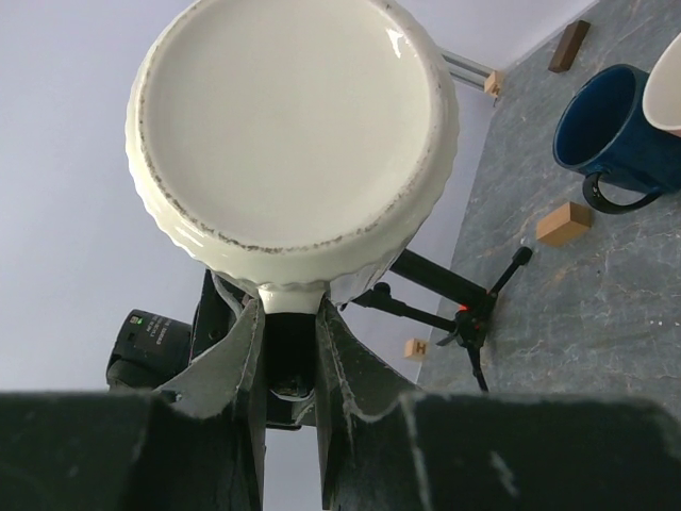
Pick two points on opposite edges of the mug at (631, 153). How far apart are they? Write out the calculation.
Real span ≈ 11.2 cm
Edge pixels: (578, 92), (665, 193)
Span in the image = √((665 - 578)² + (193 - 92)²) = 133 px
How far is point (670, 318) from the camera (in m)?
0.347
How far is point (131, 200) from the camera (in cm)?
76.1
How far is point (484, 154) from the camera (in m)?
0.756
